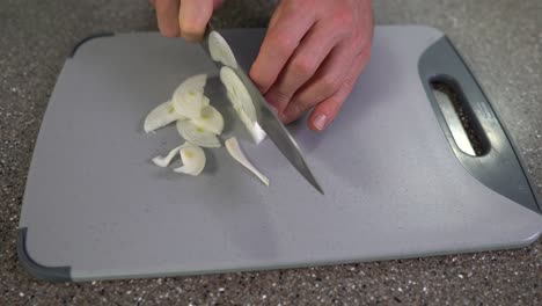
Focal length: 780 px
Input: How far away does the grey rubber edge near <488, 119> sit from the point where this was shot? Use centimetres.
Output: 69.0 cm.
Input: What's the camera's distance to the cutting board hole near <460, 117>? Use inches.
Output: 27.8 in.
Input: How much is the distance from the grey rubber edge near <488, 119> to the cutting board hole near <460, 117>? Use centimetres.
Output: 2.6 cm.
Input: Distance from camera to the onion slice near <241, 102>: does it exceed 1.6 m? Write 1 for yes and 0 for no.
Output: 0
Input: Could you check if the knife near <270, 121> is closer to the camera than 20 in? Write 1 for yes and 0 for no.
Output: 0
